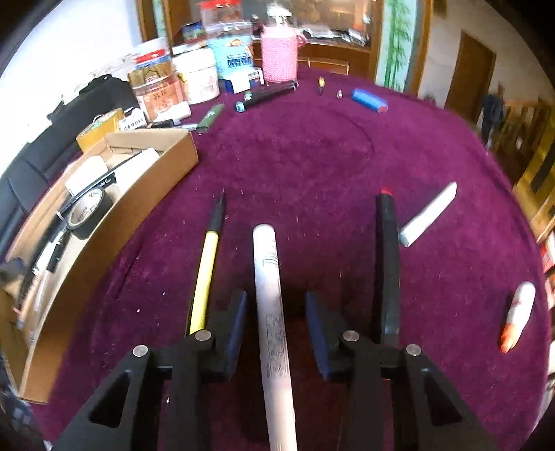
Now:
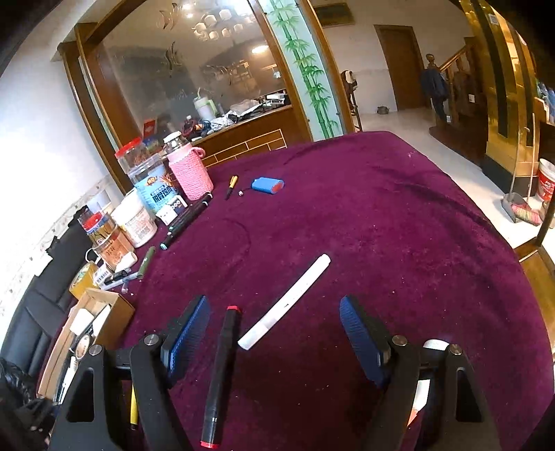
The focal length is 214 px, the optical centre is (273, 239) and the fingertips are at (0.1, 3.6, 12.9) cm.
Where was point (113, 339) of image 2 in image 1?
[156, 192]
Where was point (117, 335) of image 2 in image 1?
[164, 189]
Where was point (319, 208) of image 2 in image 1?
[428, 145]
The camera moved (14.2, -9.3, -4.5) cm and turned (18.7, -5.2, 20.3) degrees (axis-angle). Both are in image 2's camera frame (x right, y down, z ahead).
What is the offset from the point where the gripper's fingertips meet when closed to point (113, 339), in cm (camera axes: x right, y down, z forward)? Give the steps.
Same point in image 1: (156, 192)
Lens distortion: too large to triangulate
Depth by eye ≈ 21.4 cm
Right of the camera ≈ -22.8 cm
Down from the camera ≈ 14.3 cm
From the fingertips = (right, down, depth) - fingertips = (-22.8, 14.3, 21.4) - (0.1, 3.6, 12.9) = (-22.9, 10.7, 8.5) cm
Between the fingers? no
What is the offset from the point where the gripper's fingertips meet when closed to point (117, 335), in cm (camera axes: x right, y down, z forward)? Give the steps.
Same point in image 1: (164, 189)
Lens distortion: too large to triangulate
Depth by eye ≈ 22.2 cm
Right of the camera ≈ -22.5 cm
Down from the camera ≈ 13.8 cm
From the fingertips = (right, down, depth) - fingertips = (-22.5, 13.8, 22.2) - (0.1, 3.6, 12.9) = (-22.6, 10.2, 9.3) cm
Between the fingers? no
